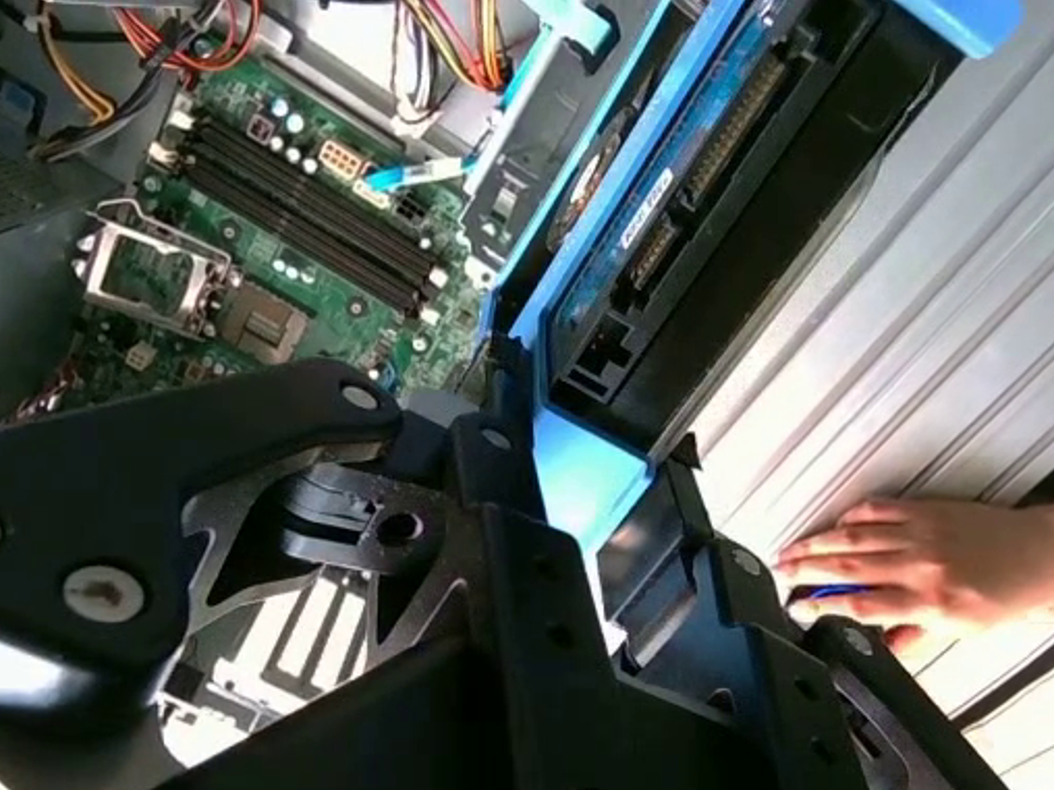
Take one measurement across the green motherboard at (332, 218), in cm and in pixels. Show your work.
True span ≈ 10.4 cm
Endpoints: (282, 301), (383, 136)
Span in the image = sqrt((383 - 282)^2 + (301 - 136)^2) = 193 px
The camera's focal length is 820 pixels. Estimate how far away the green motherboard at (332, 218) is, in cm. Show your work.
Distance = focal length * true span / span in the image = 820 * 10.4 / 193 = 44.2 cm
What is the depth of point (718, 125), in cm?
12.2
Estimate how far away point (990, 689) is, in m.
0.602
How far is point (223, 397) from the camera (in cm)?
9.5
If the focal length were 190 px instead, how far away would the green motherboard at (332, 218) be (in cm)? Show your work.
Distance = focal length * true span / span in the image = 190 * 10.4 / 193 = 10.2 cm
